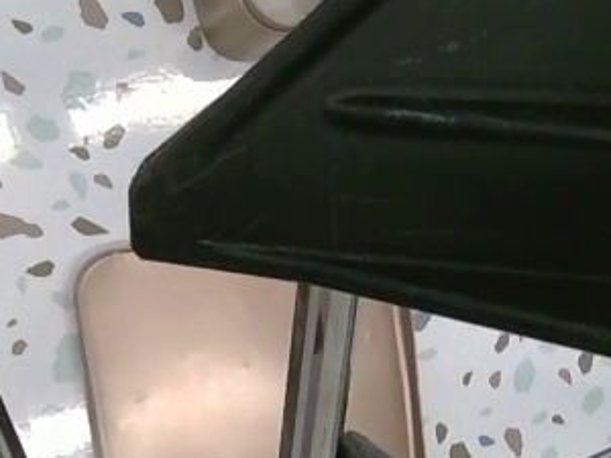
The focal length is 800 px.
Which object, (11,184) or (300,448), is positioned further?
(11,184)

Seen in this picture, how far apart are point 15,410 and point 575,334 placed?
0.331 metres

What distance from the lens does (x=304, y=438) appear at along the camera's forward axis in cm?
12.7

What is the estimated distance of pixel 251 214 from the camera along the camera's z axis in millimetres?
113

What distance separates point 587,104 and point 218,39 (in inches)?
13.30

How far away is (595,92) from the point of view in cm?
9.4

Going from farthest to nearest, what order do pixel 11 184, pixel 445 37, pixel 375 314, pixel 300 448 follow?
pixel 375 314 > pixel 11 184 > pixel 300 448 > pixel 445 37

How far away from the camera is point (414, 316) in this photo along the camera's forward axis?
18.50 inches

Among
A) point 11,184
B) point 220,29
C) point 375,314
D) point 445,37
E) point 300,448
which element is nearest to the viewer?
point 445,37

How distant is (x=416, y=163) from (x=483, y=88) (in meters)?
0.012

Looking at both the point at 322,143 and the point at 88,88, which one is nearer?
the point at 322,143

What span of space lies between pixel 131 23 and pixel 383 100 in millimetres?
328

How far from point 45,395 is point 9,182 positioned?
0.348 ft

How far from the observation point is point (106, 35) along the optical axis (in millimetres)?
398

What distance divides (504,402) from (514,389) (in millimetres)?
10

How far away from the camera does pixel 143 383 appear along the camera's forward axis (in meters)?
0.395

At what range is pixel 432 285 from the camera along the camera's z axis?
0.104m

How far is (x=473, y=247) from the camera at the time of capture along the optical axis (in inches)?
4.03

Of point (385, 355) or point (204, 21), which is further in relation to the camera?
point (385, 355)

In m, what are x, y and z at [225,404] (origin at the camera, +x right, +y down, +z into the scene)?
(-0.043, 0.093, 0.414)

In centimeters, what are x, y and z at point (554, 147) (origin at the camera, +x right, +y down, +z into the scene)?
(2.8, -0.9, 9.5)

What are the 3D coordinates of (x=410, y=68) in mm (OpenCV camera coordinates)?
(12, -19, 101)

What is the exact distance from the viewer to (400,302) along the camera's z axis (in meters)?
0.107
